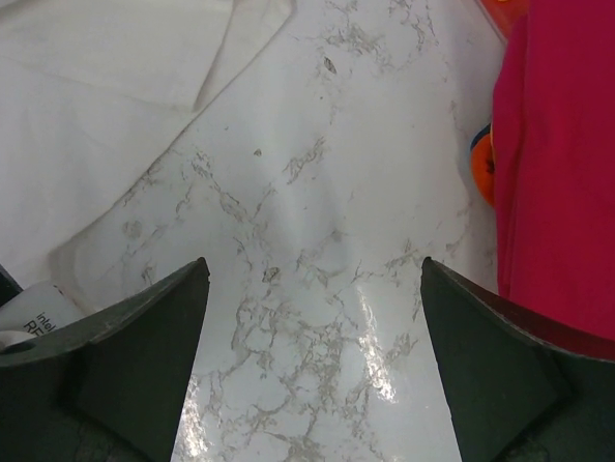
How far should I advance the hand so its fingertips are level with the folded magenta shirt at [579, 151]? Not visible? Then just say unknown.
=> 8.1 centimeters along the approach axis.
